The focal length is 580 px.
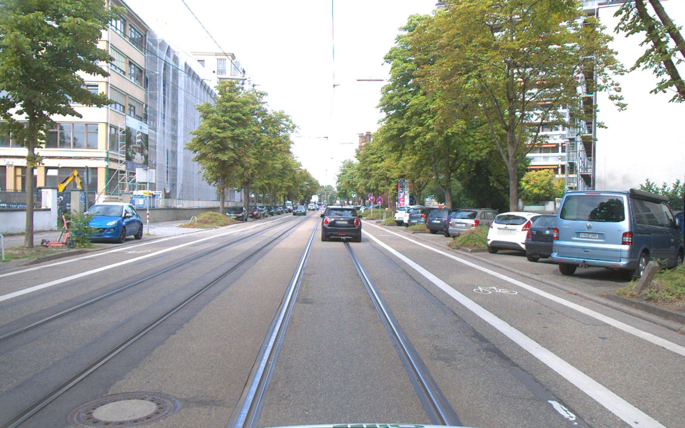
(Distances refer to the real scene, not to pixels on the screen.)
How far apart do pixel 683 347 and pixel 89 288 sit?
9102mm

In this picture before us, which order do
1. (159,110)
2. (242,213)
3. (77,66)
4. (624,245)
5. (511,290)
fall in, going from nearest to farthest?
(511,290) → (624,245) → (77,66) → (242,213) → (159,110)

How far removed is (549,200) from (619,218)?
1963 inches

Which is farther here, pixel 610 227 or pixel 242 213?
pixel 242 213

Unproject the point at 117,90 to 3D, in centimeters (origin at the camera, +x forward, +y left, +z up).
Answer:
(6004, 2400, 1191)

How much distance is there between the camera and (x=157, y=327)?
7055 mm

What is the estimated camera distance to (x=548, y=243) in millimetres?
16673

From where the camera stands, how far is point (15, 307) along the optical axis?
27.3ft

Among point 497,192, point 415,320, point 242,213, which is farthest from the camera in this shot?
point 242,213

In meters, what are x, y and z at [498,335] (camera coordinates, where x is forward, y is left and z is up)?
(7.03, -1.83, -1.45)

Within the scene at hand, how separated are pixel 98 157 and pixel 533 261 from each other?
50300 millimetres

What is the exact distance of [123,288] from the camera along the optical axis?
10.1 m

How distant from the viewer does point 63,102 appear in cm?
1778

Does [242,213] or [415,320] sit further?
[242,213]

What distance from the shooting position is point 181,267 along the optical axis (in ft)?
44.3

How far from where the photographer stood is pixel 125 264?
14093 millimetres

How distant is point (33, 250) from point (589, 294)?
14429 millimetres

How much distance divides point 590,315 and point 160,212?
39.6 metres

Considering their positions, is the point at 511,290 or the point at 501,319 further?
the point at 511,290

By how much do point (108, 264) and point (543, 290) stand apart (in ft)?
32.5

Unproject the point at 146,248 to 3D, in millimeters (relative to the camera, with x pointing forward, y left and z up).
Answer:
(19530, 6824, -1208)

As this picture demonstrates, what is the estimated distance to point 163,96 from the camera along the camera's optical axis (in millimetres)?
71224

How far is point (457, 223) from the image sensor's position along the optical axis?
86.8 feet
